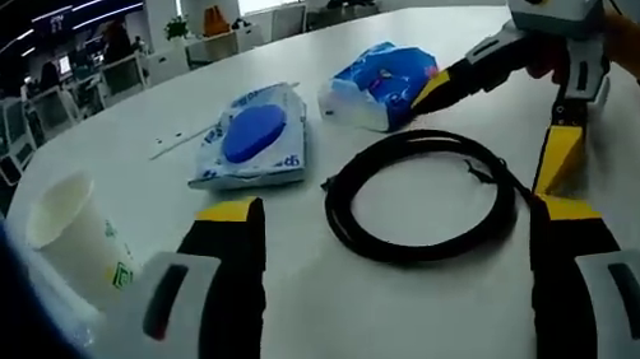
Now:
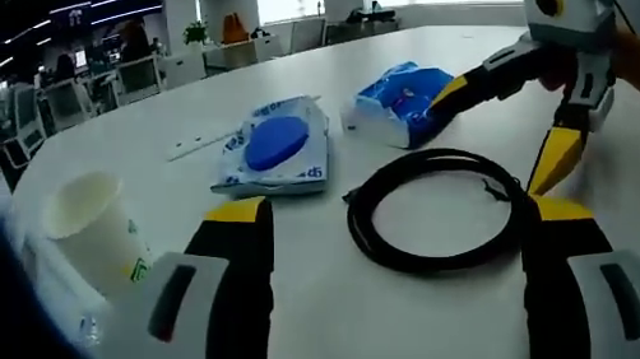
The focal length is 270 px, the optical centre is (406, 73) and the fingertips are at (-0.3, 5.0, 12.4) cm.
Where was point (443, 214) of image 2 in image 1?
[424, 199]
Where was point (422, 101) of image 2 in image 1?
[400, 81]
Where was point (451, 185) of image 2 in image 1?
[433, 167]
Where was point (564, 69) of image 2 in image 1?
[551, 56]
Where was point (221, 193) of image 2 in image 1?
[200, 188]
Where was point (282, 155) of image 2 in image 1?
[259, 146]
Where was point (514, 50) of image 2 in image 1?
[498, 40]
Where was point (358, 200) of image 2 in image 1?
[337, 188]
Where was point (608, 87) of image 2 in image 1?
[604, 75]
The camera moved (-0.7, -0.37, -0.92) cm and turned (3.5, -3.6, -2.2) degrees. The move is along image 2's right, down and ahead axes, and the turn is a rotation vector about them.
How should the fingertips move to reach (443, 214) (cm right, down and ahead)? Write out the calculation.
Match in image 1: (424, 199)
Lens distortion: too large to triangulate
Depth by eye ≈ 17.7 cm
Right of the camera ≈ 2.7 cm
Down from the camera ≈ 10.4 cm
From the fingertips = (right, down, depth) − fingertips = (2.7, 10.4, 17.7) − (-0.3, 5.0, 12.4) = (3.0, 5.4, 5.3) cm
Would the fingertips close on that exact spot? no
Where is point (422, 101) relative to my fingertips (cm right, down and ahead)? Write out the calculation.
Match in image 1: (400, 81)
Lens distortion: small
Without the rotation = (400, 81) rotated by (-3.5, 3.6, 2.2) degrees = (416, 98)
Disparity in x = 416 − 422 = -6 px, too small to triangulate
Depth by eye ≈ 31.0 cm
Right of the camera = (x − centre x) × depth / focal length = (422 − 406) × 31.0 / 270 = 1.8 cm
Down from the camera = (y − centre y) × depth / focal length = (101 − 73) × 31.0 / 270 = 3.2 cm
From the fingertips = (right, down, depth) − fingertips = (1.8, 3.2, 31.0) − (-0.3, 5.0, 12.4) = (2.1, -1.8, 18.6) cm
Would the fingertips close on that exact spot? no
